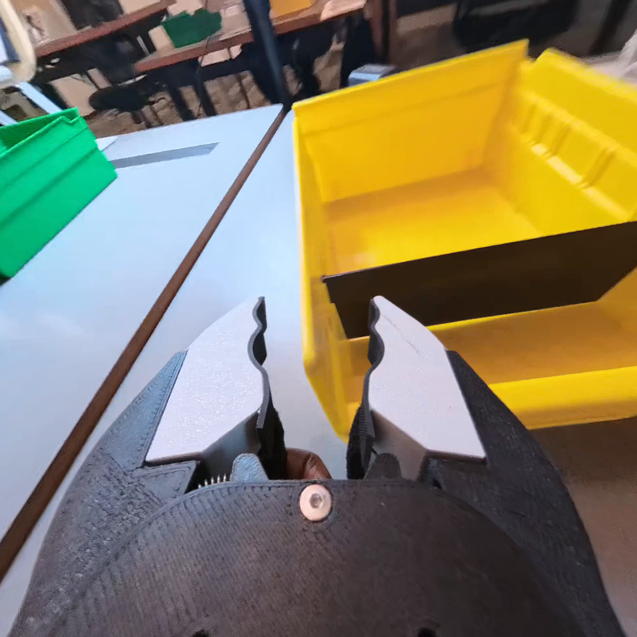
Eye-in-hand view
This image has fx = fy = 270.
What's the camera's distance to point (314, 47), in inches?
50.6 in.
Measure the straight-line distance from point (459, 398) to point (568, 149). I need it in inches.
9.5 in.
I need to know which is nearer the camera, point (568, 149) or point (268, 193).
Point (568, 149).
